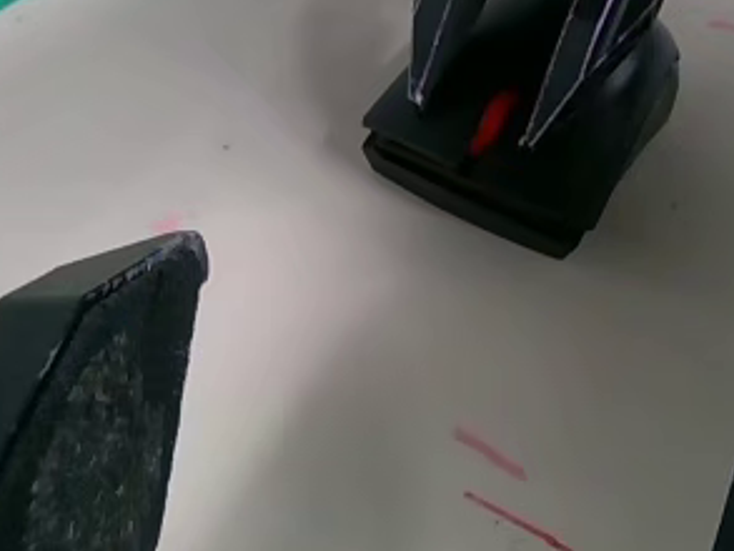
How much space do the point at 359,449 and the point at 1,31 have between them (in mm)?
155

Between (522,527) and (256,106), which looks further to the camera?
(256,106)

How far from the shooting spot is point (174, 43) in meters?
0.267

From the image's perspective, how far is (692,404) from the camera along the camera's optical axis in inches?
8.08

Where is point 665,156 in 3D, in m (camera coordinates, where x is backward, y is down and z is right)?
(-0.258, -0.032, 0.080)

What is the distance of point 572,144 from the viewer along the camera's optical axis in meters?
0.231

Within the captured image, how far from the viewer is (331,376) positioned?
0.656ft

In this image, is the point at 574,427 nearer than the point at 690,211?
Yes

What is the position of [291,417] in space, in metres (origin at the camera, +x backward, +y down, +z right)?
(-0.193, 0.026, -0.014)

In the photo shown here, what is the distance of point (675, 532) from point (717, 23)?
0.194 metres

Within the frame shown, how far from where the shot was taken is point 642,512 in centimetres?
18.7

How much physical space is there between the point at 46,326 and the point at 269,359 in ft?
0.413

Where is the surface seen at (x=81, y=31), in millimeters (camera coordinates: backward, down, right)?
(-266, -66, -76)

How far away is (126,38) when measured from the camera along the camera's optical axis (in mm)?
267

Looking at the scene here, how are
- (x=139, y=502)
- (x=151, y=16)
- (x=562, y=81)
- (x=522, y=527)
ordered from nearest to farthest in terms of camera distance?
1. (x=139, y=502)
2. (x=522, y=527)
3. (x=562, y=81)
4. (x=151, y=16)

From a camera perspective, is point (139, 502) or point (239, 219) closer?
point (139, 502)

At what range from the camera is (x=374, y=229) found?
0.748 feet

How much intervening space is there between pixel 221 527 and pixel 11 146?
4.30 inches

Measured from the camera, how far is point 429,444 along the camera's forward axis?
0.192 m

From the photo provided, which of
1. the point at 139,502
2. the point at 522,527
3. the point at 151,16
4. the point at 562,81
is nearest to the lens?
the point at 139,502

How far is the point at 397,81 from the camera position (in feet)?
0.800

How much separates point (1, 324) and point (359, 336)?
132 millimetres
